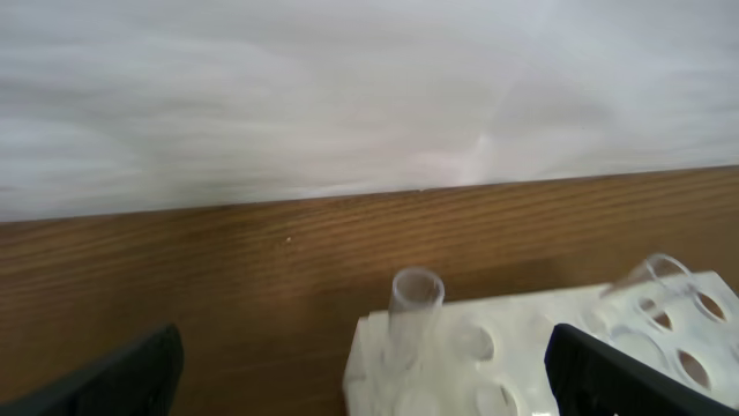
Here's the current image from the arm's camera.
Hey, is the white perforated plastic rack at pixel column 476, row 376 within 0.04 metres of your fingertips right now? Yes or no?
No.
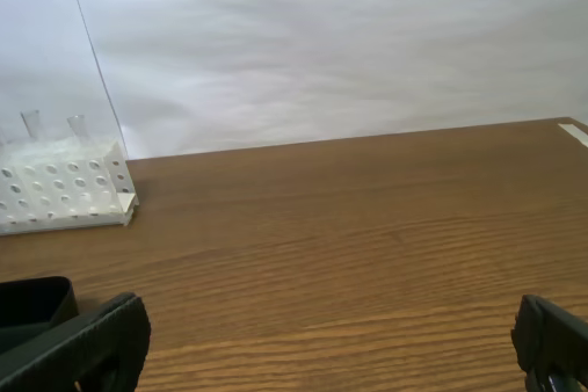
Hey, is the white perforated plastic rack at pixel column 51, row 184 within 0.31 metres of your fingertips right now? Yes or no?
No.
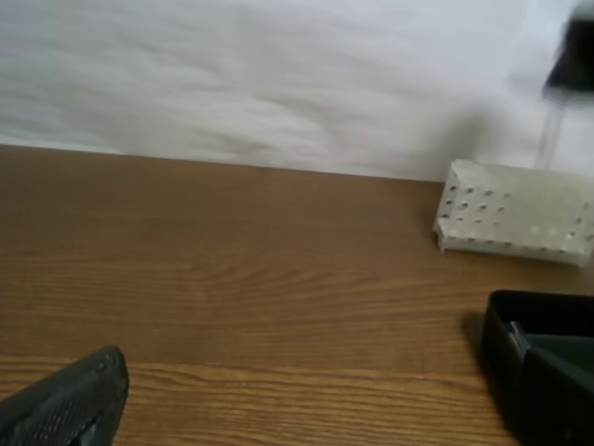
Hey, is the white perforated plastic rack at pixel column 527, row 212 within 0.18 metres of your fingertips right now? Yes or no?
No.
